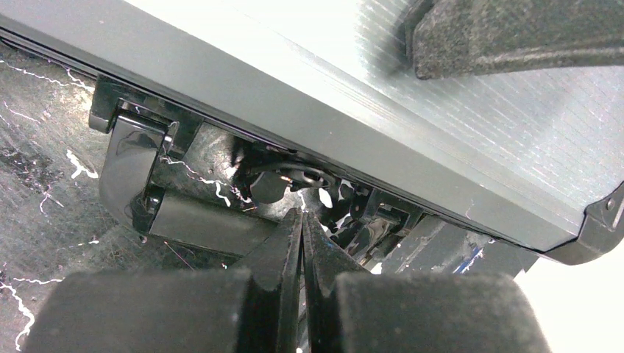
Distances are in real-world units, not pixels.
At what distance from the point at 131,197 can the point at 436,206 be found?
0.123 metres

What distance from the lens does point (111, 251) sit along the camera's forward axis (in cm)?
15.3

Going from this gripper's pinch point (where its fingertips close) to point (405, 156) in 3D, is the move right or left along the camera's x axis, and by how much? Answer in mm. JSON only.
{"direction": "right", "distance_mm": 32}

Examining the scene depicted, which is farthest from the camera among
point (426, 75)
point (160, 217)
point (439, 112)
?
point (160, 217)

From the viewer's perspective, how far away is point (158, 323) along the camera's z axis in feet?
0.099

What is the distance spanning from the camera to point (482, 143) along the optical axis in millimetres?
104

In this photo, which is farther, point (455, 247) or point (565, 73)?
point (455, 247)

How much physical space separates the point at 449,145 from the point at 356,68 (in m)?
0.040

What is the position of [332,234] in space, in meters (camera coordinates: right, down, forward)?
(0.017, 0.034, 0.200)

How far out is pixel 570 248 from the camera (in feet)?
0.466

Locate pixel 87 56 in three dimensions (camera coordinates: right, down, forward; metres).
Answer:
(-0.047, -0.027, 0.068)

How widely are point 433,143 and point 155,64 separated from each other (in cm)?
7.7

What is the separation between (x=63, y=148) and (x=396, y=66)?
0.474 ft

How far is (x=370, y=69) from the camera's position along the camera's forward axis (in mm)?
82

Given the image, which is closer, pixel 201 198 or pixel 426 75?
pixel 426 75

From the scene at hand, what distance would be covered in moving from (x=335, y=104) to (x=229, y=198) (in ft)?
0.354

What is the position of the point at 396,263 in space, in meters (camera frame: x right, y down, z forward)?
(0.066, 0.061, 0.231)

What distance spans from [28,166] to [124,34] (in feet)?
0.370

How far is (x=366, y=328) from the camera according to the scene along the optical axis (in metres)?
0.030

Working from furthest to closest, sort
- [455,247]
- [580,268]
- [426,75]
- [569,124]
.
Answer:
[580,268], [455,247], [569,124], [426,75]

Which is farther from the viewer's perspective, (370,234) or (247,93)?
(370,234)

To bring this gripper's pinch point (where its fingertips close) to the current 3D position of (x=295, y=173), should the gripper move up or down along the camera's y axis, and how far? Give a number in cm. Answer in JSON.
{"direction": "up", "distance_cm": 2.0}

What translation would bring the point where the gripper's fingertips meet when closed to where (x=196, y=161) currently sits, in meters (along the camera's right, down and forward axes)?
(-0.054, -0.027, 0.014)

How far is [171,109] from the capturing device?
0.113 metres

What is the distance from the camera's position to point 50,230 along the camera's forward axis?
0.142 metres

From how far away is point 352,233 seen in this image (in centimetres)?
17.2

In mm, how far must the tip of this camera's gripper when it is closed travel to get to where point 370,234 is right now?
43
